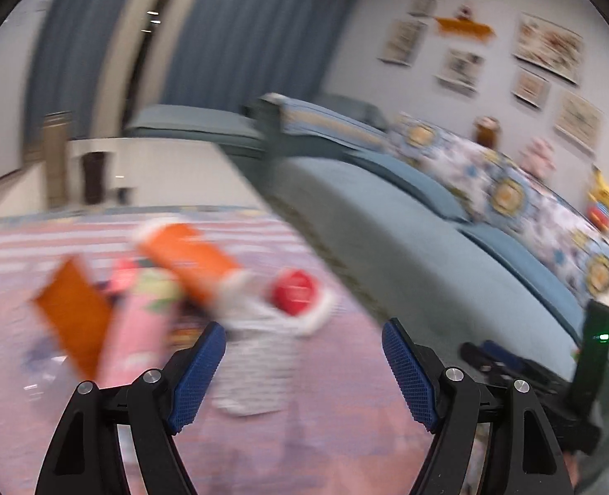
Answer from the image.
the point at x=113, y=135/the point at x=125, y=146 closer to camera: the point at x=125, y=146
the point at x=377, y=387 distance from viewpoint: 10.0 inches
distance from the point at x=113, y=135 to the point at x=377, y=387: 93.6 inches
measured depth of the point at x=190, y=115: 51.3 inches
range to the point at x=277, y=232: 18.8 inches
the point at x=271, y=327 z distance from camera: 8.6 inches
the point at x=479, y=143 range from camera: 43.1 inches
